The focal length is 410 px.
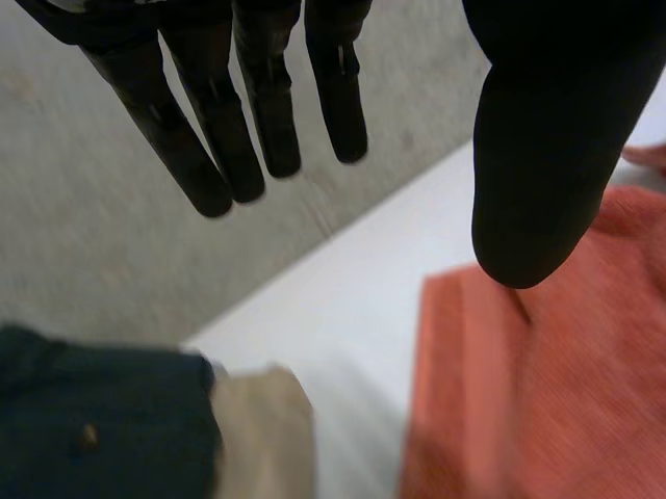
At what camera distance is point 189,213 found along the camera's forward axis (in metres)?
0.618
